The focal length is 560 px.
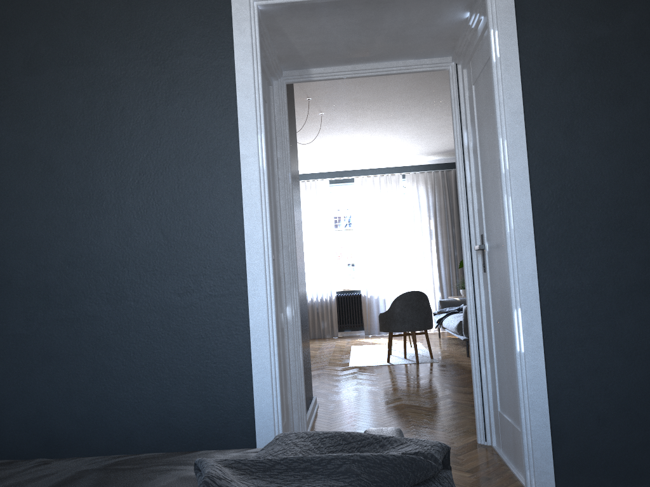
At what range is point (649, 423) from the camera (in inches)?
87.7

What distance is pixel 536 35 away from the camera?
2.33 meters

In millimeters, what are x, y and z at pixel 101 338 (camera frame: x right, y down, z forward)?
(-947, 364, 2383)

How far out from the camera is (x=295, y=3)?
2.42m

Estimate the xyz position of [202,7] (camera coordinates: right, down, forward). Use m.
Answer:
(-0.53, -1.06, 2.43)

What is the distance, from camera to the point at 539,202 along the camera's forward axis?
2297mm

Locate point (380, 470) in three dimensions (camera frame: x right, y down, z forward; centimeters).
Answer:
(9, 36, 92)

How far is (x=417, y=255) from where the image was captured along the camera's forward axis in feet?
31.9

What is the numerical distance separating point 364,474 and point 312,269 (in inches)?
351

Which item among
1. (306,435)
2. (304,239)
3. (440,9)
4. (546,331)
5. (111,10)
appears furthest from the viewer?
(304,239)

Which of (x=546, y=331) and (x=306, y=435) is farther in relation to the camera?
(x=546, y=331)

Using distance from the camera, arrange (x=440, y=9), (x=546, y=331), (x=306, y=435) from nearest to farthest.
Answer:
(x=306, y=435) → (x=546, y=331) → (x=440, y=9)

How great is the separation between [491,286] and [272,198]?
50.2 inches

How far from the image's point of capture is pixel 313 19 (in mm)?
2702

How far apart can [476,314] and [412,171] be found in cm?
709

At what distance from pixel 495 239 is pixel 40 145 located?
2.16m

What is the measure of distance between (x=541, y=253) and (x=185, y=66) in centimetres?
169

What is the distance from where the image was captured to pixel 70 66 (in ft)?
8.05

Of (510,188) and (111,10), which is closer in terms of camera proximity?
(510,188)

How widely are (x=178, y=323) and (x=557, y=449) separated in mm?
1623

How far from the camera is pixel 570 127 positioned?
230cm

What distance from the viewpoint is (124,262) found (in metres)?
2.39

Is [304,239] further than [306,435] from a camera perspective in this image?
Yes
